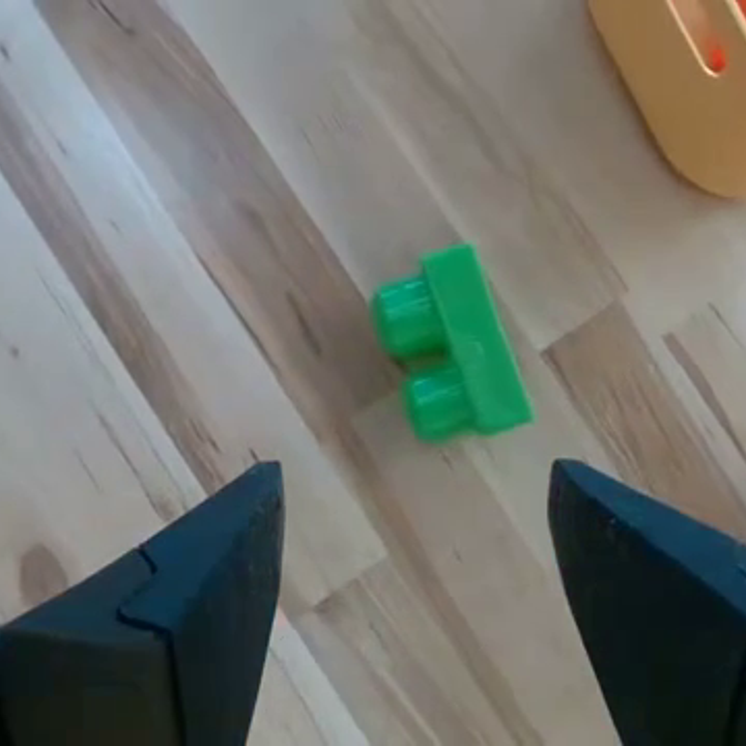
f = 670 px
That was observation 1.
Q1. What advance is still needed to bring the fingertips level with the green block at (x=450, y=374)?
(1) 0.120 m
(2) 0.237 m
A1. 1

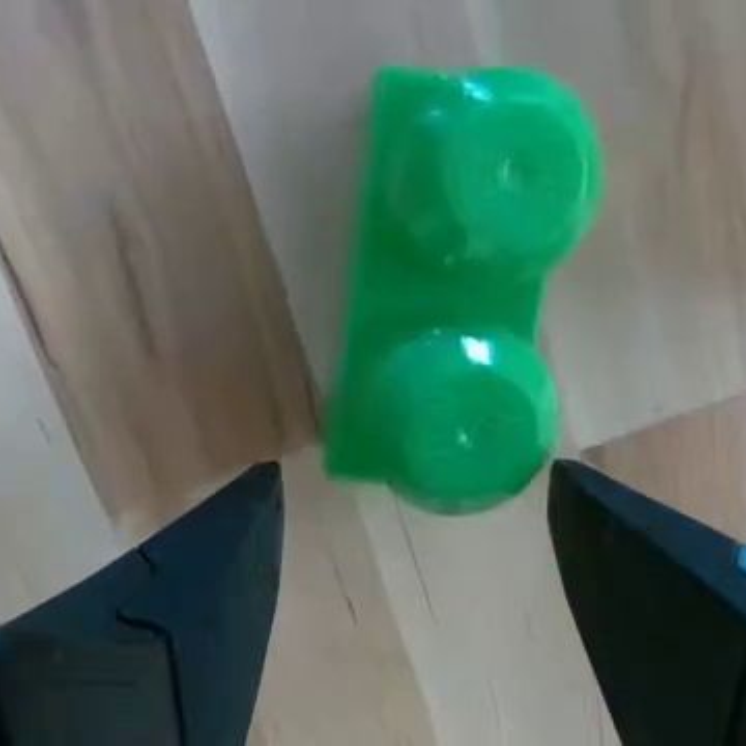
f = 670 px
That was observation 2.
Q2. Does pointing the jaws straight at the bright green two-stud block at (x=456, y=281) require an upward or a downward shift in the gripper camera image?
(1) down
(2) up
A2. 2

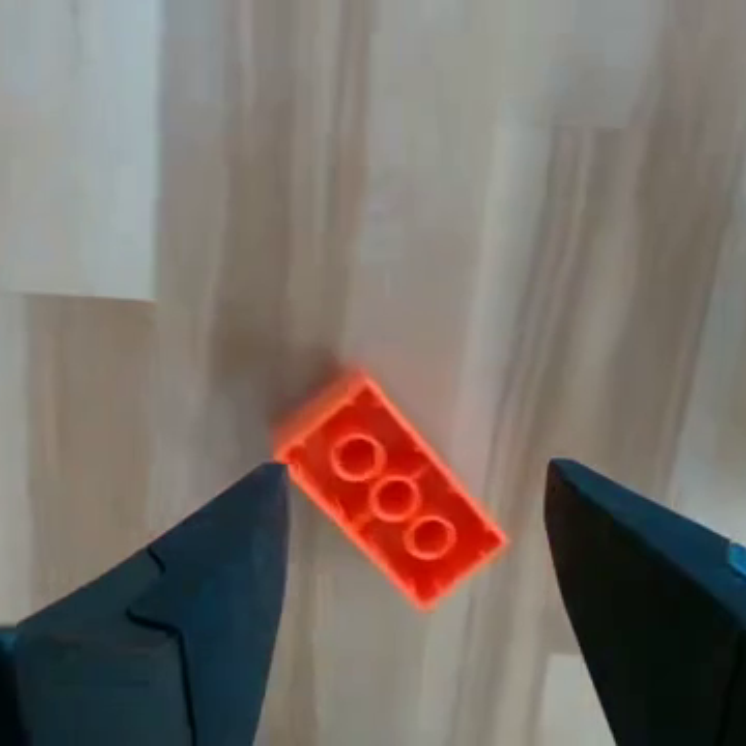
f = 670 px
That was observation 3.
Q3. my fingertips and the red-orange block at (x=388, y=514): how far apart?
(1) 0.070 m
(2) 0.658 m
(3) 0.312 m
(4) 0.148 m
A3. 1

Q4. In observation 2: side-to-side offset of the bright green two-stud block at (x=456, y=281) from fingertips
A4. 0.004 m to the right

